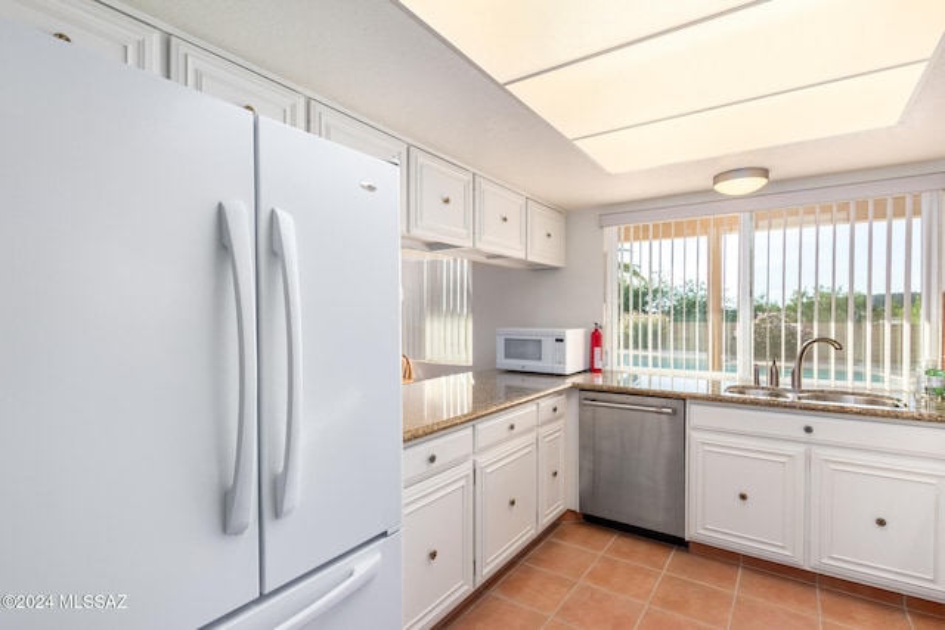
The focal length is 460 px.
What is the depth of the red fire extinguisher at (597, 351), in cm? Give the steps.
Endpoints: (596, 322), (595, 373)
True size: about 37.8 cm
Size in the image = sqrt((596 - 595)^2 + (373 - 322)^2) = 51 px
Depth = focal length * true size / size in the image = 460 * 37.8 / 51 = 340.9 cm
